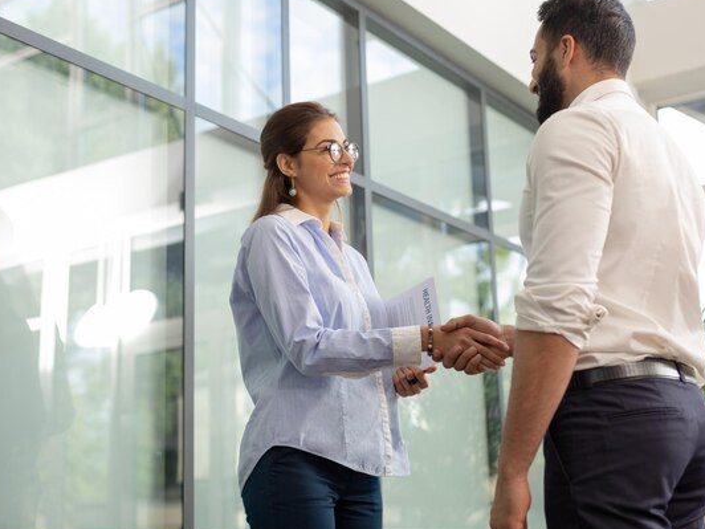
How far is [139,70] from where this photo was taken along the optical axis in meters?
3.29

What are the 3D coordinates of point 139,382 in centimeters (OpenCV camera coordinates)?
(-66, 37, 308)

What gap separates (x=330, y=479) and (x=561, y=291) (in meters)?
0.68

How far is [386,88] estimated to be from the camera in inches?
186

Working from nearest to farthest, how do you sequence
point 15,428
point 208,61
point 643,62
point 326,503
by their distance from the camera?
point 326,503 → point 15,428 → point 208,61 → point 643,62

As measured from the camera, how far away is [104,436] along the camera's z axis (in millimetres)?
2923

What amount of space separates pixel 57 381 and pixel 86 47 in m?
1.06

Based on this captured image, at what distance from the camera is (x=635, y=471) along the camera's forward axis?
1.33 meters

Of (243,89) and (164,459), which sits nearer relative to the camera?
(164,459)

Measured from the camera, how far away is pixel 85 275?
298 centimetres

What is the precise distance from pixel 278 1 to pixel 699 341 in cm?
297

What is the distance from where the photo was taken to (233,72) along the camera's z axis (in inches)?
147

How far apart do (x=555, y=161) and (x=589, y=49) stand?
324 mm

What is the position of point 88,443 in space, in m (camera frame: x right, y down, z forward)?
(-0.77, 0.52, 2.87)

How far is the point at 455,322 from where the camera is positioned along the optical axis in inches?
77.6

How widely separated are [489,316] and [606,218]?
3839 millimetres

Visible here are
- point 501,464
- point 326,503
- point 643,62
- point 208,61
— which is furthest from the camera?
point 643,62

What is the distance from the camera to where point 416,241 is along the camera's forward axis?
467cm

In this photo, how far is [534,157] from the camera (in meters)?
1.47

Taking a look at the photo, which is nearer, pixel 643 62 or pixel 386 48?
pixel 386 48

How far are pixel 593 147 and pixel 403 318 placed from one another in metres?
0.74

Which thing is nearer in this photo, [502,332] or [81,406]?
[502,332]

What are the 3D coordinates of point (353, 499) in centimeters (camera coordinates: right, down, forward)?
(0, 44, 187)
